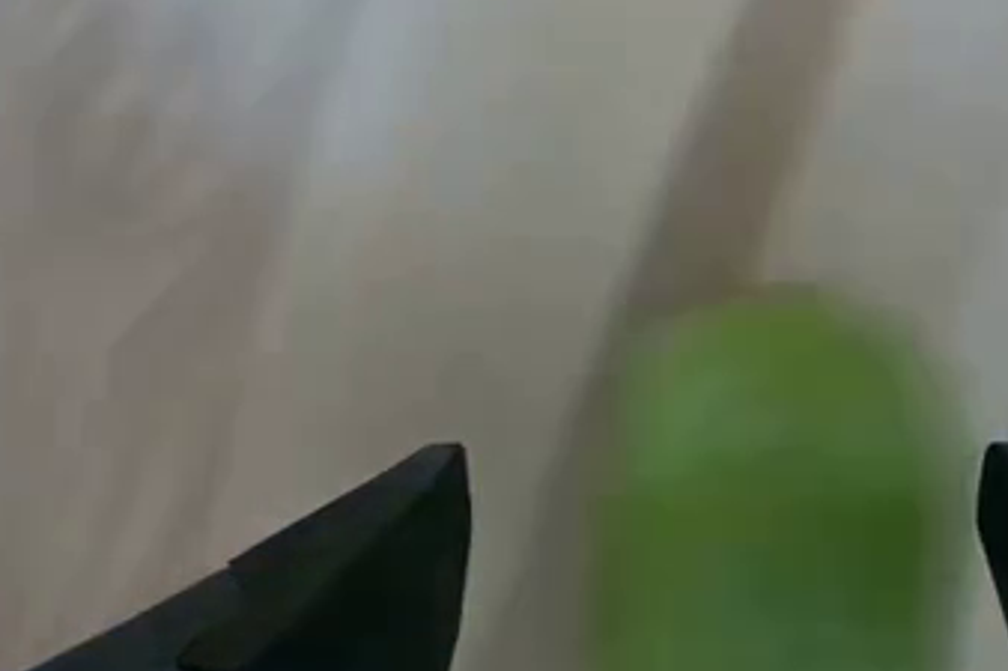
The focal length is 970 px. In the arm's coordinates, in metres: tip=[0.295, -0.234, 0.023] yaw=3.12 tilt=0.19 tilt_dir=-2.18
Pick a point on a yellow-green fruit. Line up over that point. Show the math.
Yellow-green fruit: pixel (776, 553)
Spot straight below the gripper: (688, 427)
Gap right in the image ≈ 0.013 m
Gap up in the image ≈ -0.020 m
Image right, in the arm's axes = (cos(yaw), sin(yaw)) = (cos(3.12), sin(3.12)) = (-1.000, 0.022)
Image up, in the arm's axes = (-sin(yaw), cos(yaw)) = (-0.022, -1.000)
Move = gap right × image right + gap up × image up = 0.013 × (-1.000, 0.022) + (-0.020) × (-0.022, -1.000) = (-0.013, 0.020) m
Goal = tip + move = (0.295, -0.234) + (-0.013, 0.020) = (0.282, -0.214) m
Length of the move = √((-0.013)² + 0.020²) = 0.024 m
Lined up to begin with (within 0.02 m)? 0.024 ≥ 0.02, so no
